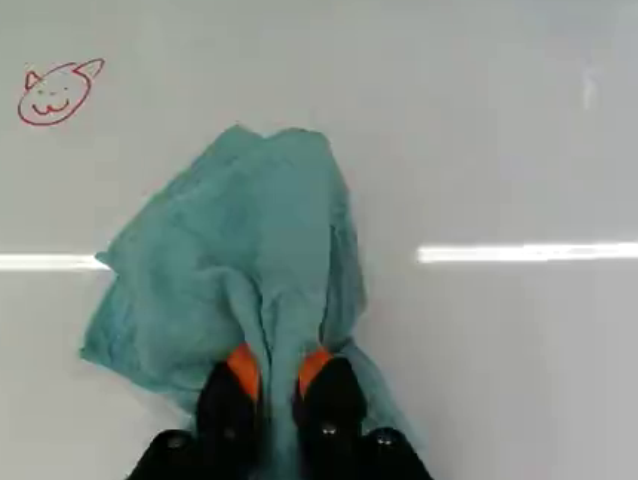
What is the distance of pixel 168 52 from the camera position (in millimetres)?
306

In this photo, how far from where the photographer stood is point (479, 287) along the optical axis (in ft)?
0.740

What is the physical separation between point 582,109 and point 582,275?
0.130 meters

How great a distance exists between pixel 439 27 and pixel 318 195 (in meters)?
0.235

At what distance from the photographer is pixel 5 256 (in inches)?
8.74

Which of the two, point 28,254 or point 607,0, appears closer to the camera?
point 28,254

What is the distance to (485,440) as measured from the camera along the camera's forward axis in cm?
18.7

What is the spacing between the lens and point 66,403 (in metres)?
0.182

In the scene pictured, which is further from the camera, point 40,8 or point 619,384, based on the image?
point 40,8

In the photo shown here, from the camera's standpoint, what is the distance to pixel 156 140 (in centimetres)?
26.7

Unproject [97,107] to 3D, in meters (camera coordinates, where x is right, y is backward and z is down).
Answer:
(-0.178, -0.280, -0.106)

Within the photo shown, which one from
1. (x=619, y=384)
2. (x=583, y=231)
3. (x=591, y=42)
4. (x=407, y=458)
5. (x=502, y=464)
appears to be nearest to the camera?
(x=407, y=458)

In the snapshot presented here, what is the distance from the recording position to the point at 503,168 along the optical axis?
264 millimetres

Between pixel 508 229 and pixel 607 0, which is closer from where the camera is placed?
pixel 508 229

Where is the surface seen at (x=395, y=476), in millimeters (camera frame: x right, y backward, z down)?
(24, -105, 73)

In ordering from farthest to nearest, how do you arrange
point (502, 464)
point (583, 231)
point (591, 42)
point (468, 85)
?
point (591, 42) > point (468, 85) > point (583, 231) > point (502, 464)

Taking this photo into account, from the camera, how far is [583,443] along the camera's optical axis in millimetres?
189

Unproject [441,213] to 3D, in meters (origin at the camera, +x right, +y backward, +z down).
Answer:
(0.079, -0.247, -0.016)

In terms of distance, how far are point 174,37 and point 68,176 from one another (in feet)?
0.494

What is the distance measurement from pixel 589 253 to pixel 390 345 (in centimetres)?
13.8

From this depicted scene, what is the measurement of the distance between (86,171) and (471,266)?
0.276m

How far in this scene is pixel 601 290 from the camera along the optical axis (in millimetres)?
228

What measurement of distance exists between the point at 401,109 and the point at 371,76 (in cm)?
3.8
